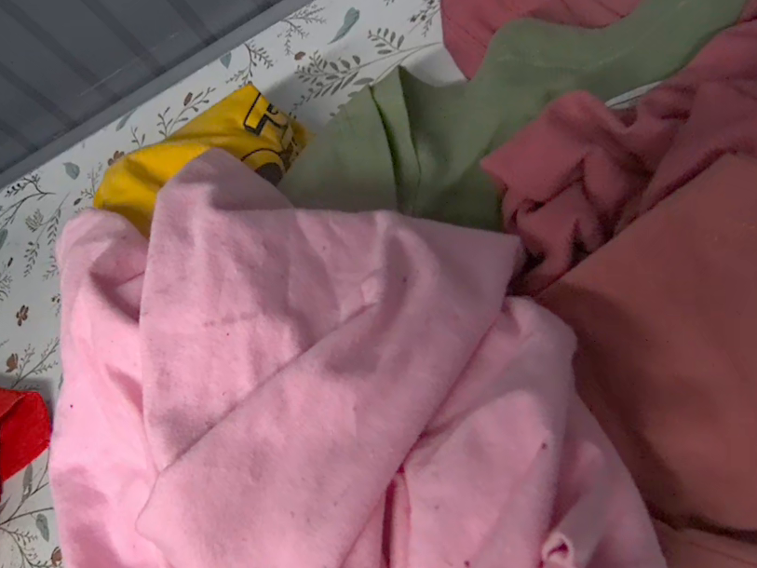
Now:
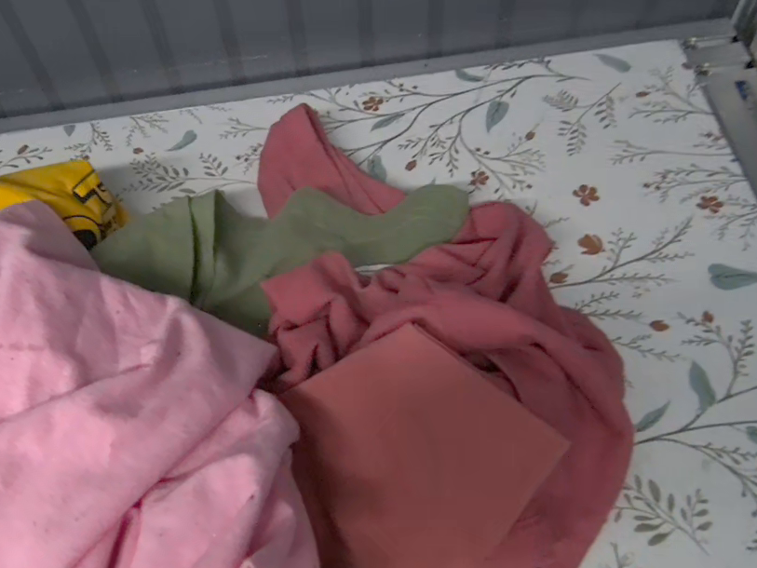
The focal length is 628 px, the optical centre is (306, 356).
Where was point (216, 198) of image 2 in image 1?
[401, 77]
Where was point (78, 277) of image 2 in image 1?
[273, 221]
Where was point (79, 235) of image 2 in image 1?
[262, 172]
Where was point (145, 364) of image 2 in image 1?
[370, 303]
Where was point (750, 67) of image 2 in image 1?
out of view
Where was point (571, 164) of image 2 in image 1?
out of view
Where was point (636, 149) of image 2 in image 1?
out of view
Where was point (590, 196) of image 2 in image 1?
out of view
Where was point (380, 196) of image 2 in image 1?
out of view
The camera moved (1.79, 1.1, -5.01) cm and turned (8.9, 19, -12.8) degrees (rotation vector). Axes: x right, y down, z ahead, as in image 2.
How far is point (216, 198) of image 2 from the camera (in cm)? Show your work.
Same point in image 1: (401, 77)
Lens distortion: small, but non-square pixels can throw off triangulation
Depth ≈ 40.0 cm
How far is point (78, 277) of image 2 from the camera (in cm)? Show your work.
Same point in image 1: (273, 221)
Lens distortion: small, but non-square pixels can throw off triangulation
Depth ≈ 30.0 cm
